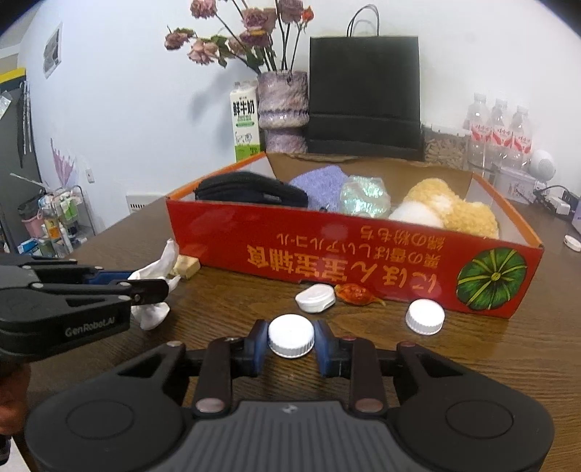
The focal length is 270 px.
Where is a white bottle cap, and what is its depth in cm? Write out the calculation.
Position in the image: (291, 336)
Edge pixels: (291, 313), (291, 358)
Apparent size = 358 - 313 = 45 px
Real size ≈ 2.6 cm
Distance from the camera = focal length · real size / apparent size = 270 · 2.6 / 45 = 15.6 cm
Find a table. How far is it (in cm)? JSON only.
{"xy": [508, 363], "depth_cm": 14.0}
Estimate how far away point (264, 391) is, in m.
0.15
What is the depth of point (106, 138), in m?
1.01
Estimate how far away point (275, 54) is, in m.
0.49
